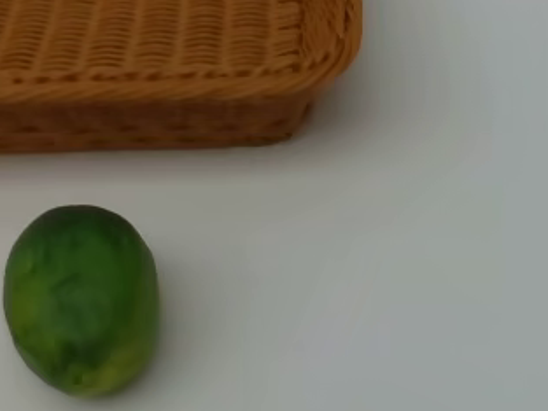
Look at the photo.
If the goal is to get the lime farther from the photo's vertical midline, should I tap its left or right side? right
Moving the lime the greatest distance sideways to touch a side border, which border, left or right, would it touch? right
Does dragging the tan basket at x=76, y=121 rightward take it away from the middle of the image? no
